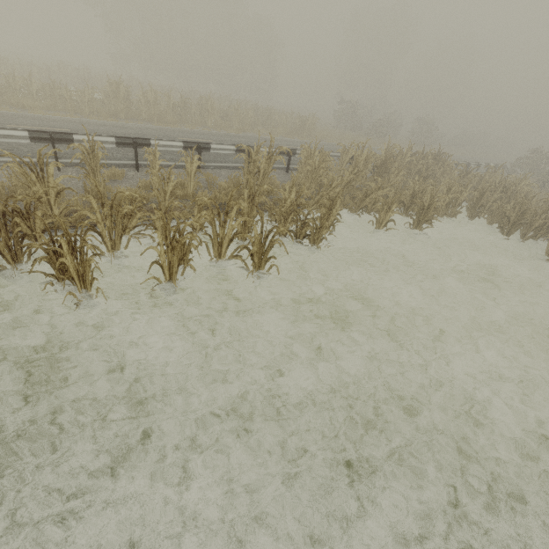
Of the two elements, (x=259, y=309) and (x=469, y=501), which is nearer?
(x=469, y=501)

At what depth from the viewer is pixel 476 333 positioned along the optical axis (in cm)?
631

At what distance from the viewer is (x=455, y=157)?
100ft

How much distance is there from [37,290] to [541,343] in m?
10.5

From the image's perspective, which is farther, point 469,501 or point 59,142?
point 59,142

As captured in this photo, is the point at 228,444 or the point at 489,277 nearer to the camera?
the point at 228,444

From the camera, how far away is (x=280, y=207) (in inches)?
300

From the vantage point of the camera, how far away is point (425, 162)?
1364cm

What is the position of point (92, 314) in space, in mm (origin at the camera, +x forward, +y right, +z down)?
(4659, -3032, 672)

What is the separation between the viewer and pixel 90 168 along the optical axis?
625 centimetres

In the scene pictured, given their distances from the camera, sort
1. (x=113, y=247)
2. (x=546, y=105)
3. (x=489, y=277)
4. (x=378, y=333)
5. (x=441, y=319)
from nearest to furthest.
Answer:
(x=113, y=247)
(x=378, y=333)
(x=441, y=319)
(x=489, y=277)
(x=546, y=105)

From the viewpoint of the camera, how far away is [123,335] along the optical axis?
4.50 m

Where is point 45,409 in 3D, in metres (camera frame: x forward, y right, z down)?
(3.38, -2.79, 1.64)

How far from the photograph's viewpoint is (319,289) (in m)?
6.66

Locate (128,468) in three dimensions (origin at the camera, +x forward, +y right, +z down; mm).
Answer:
(3038, -1602, 2123)

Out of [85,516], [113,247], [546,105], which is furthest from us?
[546,105]

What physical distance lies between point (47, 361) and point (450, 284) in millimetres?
9255

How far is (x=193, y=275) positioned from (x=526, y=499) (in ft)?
20.6
